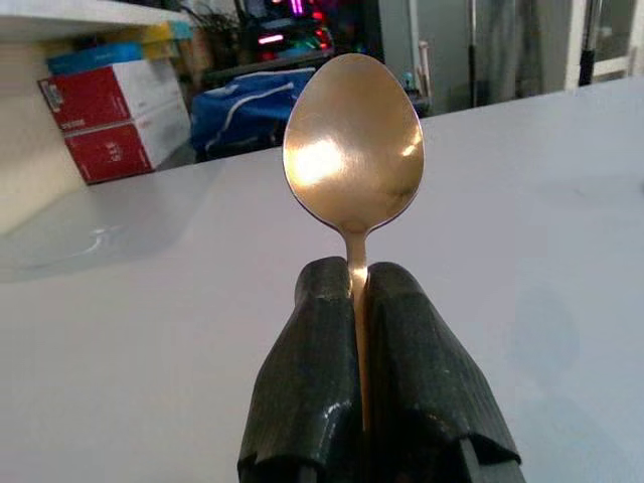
(1) What's the distance to the surface at (566,284) from the camera position?
Solution: 11.3 in
(2) Does the surface at (543,193) appear deeper in the image than the surface at (353,225)? Reply YES or NO.
Solution: YES
(3) Compute the depth of the surface at (478,390) in camera coordinates.
Solution: 2.5 in
